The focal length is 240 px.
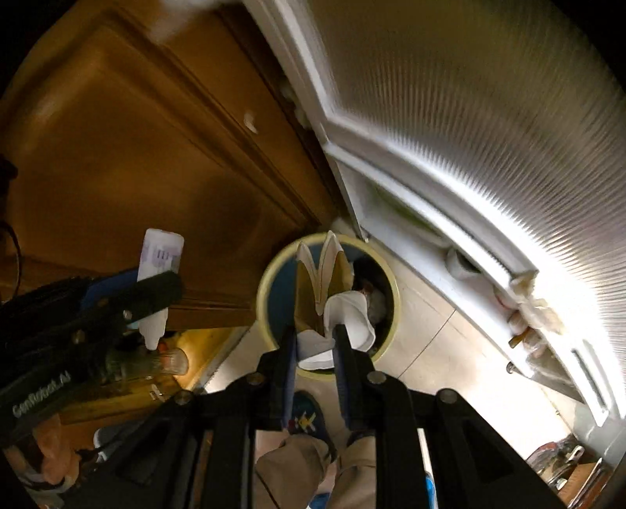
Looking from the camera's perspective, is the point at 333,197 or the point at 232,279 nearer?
the point at 232,279

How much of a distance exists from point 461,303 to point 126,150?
22.68 inches

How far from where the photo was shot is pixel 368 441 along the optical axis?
43.8 centimetres

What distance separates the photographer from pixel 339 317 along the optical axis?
4.93 inches

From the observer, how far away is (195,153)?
0.21m

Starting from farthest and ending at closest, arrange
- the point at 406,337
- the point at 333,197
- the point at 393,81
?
the point at 406,337
the point at 333,197
the point at 393,81

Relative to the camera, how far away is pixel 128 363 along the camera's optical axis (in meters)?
0.45

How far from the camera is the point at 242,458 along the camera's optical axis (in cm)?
4.5

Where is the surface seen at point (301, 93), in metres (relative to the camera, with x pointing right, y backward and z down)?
(-0.012, -0.175, -0.160)

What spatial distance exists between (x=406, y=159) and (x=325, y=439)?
64.4 cm

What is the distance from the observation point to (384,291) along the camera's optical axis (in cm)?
45.4

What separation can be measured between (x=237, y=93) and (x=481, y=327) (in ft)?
1.88

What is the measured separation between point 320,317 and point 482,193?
0.15 meters

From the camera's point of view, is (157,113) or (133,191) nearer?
(157,113)

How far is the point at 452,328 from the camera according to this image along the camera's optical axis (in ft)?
1.71

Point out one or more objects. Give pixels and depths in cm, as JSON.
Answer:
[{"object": "white ribbed appliance door", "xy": [470, 118], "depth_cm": 9.7}, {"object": "bottle", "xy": [161, 251], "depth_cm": 11.1}]

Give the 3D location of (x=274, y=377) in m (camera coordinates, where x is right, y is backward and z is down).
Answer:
(-0.015, -0.082, 0.040)

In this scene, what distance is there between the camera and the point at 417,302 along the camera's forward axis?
556mm
